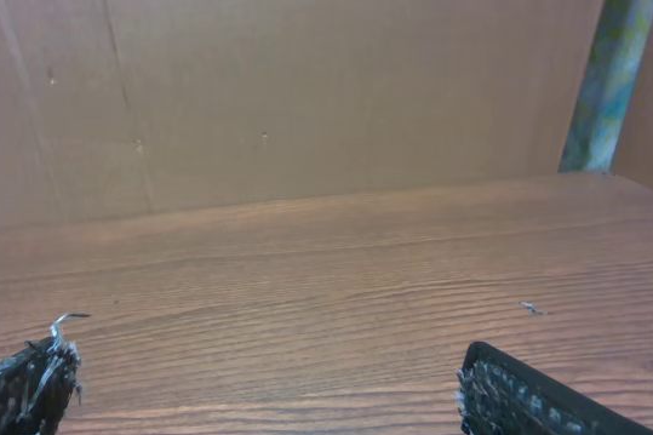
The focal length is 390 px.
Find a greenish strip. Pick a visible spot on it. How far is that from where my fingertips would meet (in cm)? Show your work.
Where the fingertips would meet: at (272, 360), depth ≈ 9.5 cm
Greenish strip: at (614, 73), depth ≈ 56.8 cm
Forward = object depth - fingertip depth = 56.8 - 9.5 = 47.3 cm
Right of the fingertips ≈ 49.8 cm
Down from the fingertips ≈ -24.3 cm
Distance = √(forward² + right² + down²) = √(47.3² + 49.8² + (-24.3)²) = 72.9 cm
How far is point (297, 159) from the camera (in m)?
0.612
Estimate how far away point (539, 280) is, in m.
0.391
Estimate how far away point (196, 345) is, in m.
0.358
